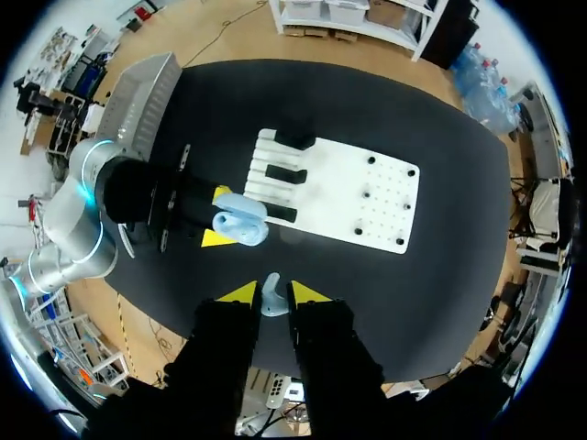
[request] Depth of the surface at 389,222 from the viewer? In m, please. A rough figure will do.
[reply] 0.29 m
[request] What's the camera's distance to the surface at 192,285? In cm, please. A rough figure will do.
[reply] 35 cm
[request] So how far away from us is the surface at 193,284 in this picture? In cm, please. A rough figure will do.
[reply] 35 cm
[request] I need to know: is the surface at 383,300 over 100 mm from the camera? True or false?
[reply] true
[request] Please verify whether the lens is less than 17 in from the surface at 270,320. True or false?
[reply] true
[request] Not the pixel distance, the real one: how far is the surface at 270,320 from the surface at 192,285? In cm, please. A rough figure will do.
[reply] 17 cm
